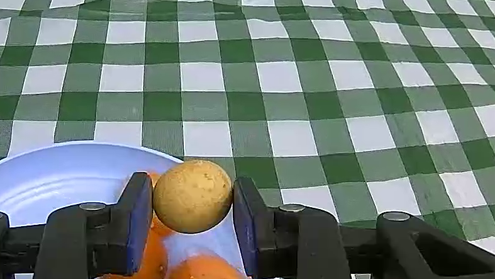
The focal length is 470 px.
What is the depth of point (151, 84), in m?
0.358
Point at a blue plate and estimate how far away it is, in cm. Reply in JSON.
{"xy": [31, 183], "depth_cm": 27.4}
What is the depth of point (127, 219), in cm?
10.3
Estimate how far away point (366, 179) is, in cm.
30.2
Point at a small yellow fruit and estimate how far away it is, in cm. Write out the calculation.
Pixel: (192, 198)
Endpoints: (192, 160), (192, 233)
Size in the image = 233 - 160 = 73 px
Physical size ≈ 2.2 cm
Distance from the camera = focal length × physical size / size in the image = 470 × 2.2 / 73 = 14.2 cm
